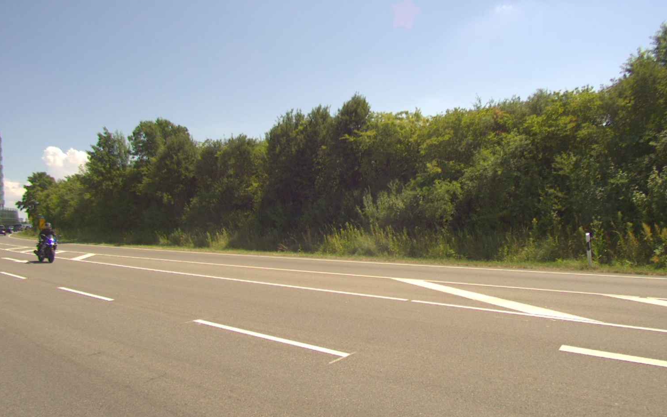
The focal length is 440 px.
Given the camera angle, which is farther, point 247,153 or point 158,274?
point 247,153

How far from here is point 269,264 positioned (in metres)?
16.5

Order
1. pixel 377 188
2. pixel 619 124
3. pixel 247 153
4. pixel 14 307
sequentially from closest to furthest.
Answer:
1. pixel 14 307
2. pixel 619 124
3. pixel 377 188
4. pixel 247 153

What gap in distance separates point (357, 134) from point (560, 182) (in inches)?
382

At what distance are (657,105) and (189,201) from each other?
2976 centimetres

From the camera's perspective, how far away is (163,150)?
33770mm

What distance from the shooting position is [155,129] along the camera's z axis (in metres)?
37.8

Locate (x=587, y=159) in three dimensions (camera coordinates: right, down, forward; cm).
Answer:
(941, -174, 1662)

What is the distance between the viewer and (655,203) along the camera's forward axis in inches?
561

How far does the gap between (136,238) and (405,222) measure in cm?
2326

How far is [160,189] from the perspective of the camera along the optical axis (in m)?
33.6

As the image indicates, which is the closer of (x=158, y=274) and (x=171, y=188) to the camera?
(x=158, y=274)

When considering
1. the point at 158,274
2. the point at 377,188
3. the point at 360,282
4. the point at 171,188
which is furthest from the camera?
the point at 171,188

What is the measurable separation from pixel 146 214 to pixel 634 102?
33277 millimetres

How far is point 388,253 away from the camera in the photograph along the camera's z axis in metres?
19.3

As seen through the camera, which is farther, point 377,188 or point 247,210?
point 247,210

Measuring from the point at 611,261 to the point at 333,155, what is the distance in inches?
556

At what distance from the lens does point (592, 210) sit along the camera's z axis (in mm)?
15484

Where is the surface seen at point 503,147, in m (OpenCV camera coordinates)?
(6.91, -2.41, 18.22)

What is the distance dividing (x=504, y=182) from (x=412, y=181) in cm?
447

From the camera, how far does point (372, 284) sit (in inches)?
418

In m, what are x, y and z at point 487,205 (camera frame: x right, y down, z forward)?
(6.22, -0.13, 18.08)

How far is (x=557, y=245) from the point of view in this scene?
49.6 ft
